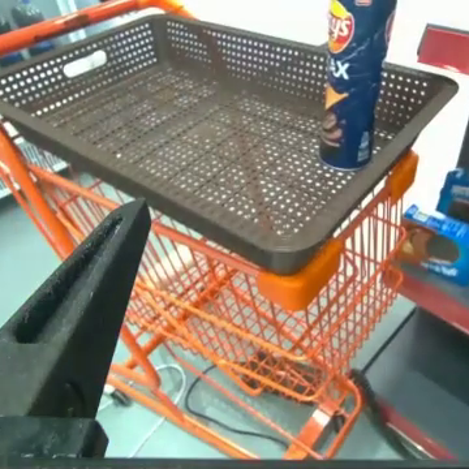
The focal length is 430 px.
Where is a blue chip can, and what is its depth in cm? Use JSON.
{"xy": [361, 18], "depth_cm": 38.0}
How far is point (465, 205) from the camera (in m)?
0.754
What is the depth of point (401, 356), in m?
1.016
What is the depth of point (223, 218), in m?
0.369
